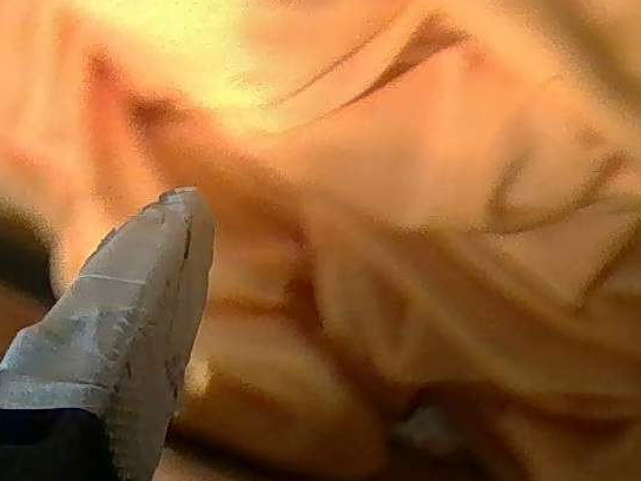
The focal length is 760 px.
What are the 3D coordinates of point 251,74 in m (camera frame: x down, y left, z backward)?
(-0.029, 0.012, -0.140)

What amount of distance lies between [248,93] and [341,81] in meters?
0.017

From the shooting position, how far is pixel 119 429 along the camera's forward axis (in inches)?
3.41

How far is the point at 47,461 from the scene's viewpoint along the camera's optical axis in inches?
2.98

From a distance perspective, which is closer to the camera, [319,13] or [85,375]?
[85,375]

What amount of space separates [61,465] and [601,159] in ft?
0.329

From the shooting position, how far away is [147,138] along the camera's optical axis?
0.157 meters

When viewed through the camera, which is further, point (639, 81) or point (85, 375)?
point (639, 81)

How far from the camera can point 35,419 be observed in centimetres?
8.1

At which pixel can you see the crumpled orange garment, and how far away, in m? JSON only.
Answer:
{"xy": [441, 80], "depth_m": 0.138}

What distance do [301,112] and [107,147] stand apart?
1.53 inches

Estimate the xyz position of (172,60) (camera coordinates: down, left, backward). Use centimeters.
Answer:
(-3.2, 2.6, -14.2)

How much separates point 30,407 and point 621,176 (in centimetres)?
10.3

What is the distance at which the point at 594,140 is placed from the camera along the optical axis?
0.433 ft

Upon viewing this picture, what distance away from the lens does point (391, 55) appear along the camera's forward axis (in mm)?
137

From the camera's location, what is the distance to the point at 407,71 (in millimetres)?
140

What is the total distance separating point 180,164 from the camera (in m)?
0.156
